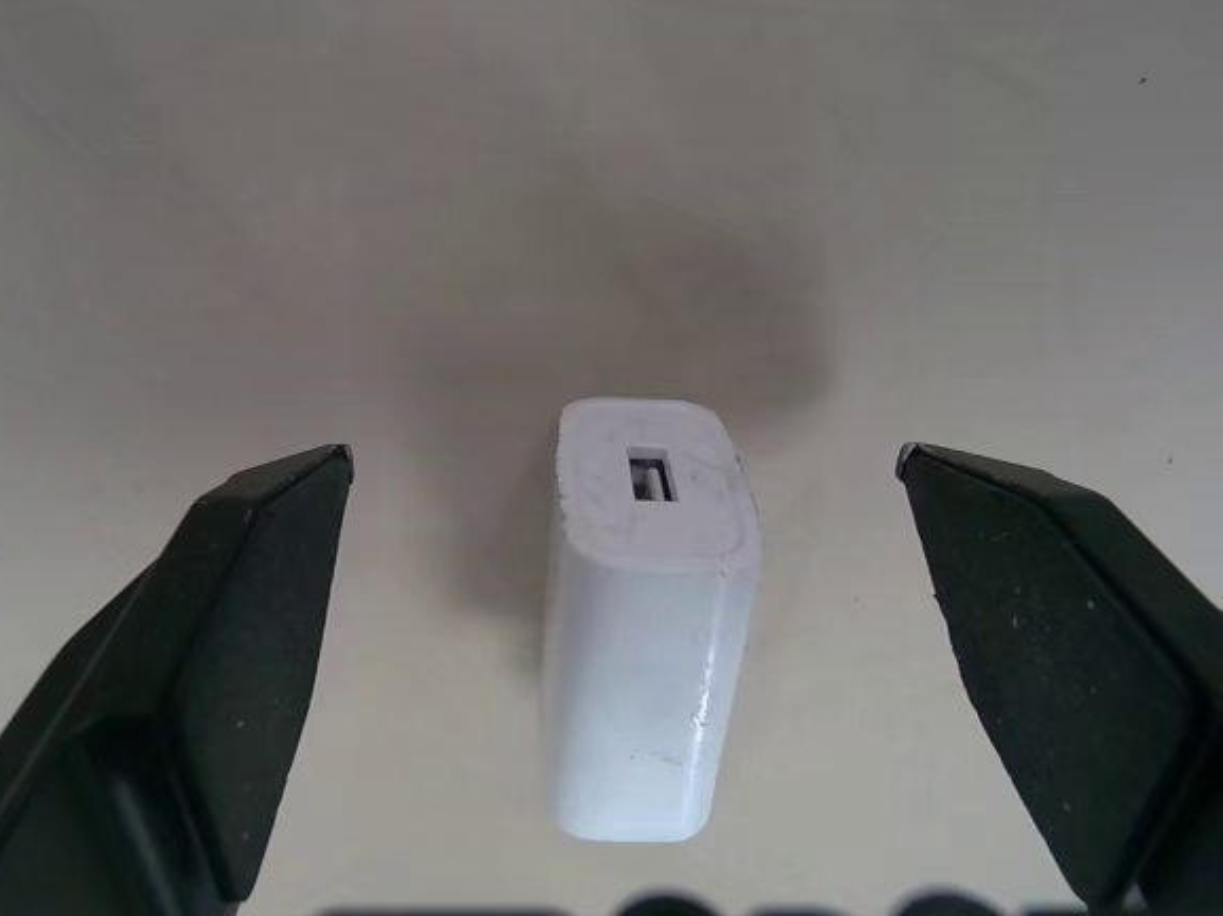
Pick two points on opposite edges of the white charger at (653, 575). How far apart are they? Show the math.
True span: about 5.7 cm
Endpoints: (636, 843), (665, 400)
Apparent span = sqrt((665 - 636)^2 + (843 - 400)^2) = 444 px
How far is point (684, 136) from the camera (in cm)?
9.4
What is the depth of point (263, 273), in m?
0.100
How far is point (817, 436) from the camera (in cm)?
11.3
